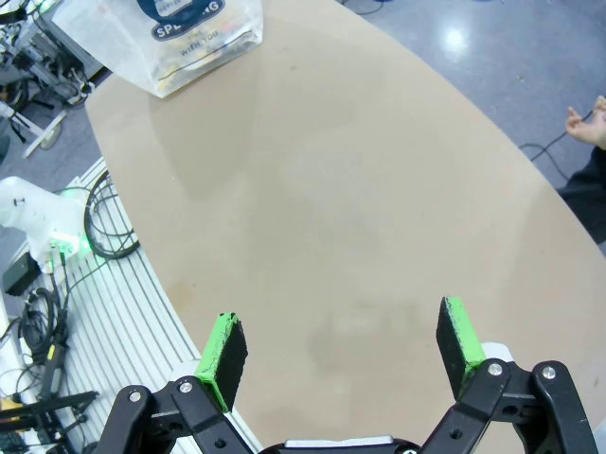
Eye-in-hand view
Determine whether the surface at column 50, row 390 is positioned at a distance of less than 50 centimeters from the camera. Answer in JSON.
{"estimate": false}
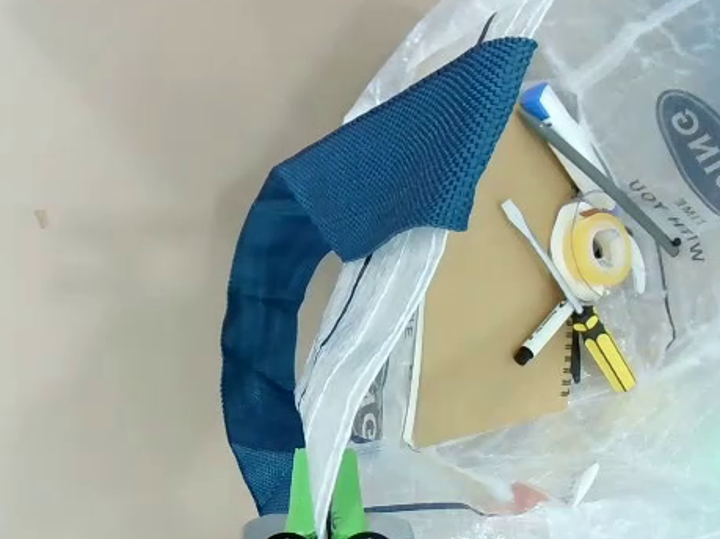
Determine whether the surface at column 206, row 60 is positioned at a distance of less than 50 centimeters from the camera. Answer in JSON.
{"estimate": true}
